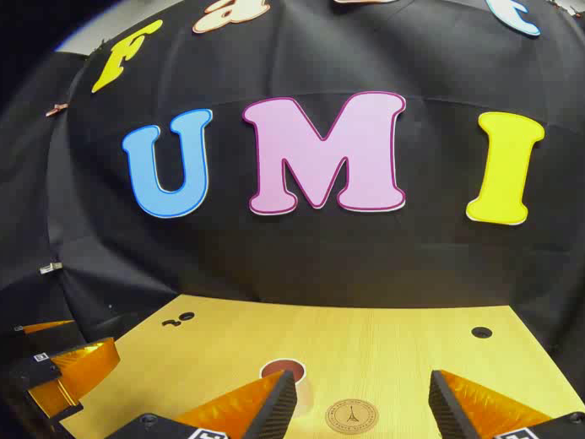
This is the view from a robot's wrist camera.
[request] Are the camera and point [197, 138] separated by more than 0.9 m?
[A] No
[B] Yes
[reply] A
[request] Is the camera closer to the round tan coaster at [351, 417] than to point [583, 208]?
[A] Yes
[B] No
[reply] A
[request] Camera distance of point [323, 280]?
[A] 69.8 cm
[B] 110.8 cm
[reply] A
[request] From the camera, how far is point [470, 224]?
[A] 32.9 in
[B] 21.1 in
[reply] B
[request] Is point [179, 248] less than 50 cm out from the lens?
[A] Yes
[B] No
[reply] B
